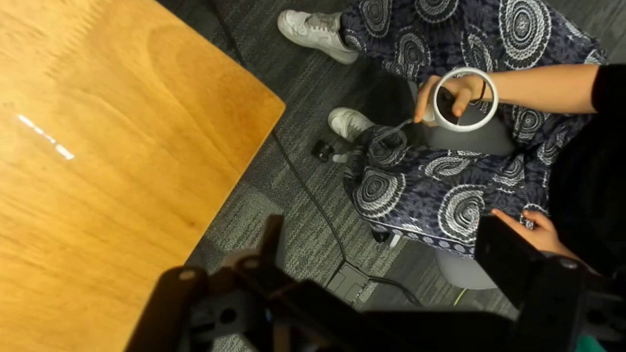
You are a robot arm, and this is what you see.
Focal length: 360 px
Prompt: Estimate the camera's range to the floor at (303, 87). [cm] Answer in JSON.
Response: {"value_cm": 114.9}

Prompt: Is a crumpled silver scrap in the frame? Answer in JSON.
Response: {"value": false}

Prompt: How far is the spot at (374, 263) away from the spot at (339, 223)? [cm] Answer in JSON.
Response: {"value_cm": 23.3}

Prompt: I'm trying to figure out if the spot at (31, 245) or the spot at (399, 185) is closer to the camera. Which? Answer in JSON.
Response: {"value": "spot at (31, 245)"}

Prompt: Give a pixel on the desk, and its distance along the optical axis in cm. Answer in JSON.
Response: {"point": [122, 171], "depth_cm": 19.1}

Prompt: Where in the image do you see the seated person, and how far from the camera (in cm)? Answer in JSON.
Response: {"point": [459, 205], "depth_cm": 69.8}

